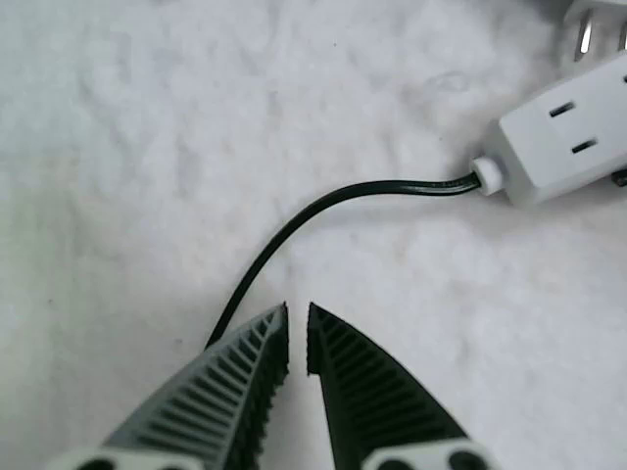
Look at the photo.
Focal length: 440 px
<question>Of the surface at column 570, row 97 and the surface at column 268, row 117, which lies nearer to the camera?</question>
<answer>surface at column 570, row 97</answer>
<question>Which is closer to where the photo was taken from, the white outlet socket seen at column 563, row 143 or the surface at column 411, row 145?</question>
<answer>white outlet socket seen at column 563, row 143</answer>
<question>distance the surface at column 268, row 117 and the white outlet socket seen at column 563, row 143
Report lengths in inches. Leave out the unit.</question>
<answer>3.7</answer>
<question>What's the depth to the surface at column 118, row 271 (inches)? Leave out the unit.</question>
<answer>6.0</answer>
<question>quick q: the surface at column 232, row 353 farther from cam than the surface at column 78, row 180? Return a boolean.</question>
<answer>False</answer>
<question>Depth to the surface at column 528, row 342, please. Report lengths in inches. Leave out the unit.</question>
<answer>5.2</answer>
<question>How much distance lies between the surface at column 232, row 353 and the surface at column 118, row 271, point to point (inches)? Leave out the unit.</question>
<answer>2.7</answer>
